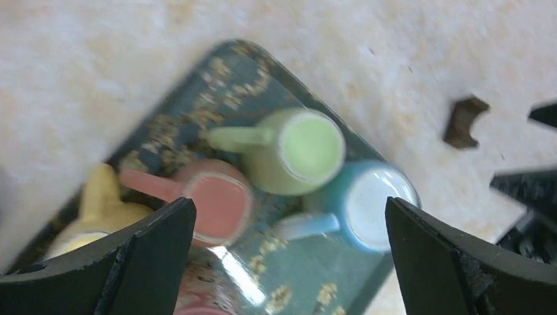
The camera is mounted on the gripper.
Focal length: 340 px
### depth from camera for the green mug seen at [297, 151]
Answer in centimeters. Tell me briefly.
Maybe 26.2 cm.

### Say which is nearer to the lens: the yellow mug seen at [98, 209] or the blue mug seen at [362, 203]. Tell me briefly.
I'd say the yellow mug.

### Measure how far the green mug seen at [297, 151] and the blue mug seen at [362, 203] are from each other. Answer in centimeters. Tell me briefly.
Roughly 7.7 cm in a straight line.

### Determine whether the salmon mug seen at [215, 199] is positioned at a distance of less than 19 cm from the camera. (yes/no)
no

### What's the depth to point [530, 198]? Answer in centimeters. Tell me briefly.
The camera is 20.1 cm from point [530, 198].

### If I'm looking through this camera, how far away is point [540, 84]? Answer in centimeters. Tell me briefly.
47.1 cm or so.

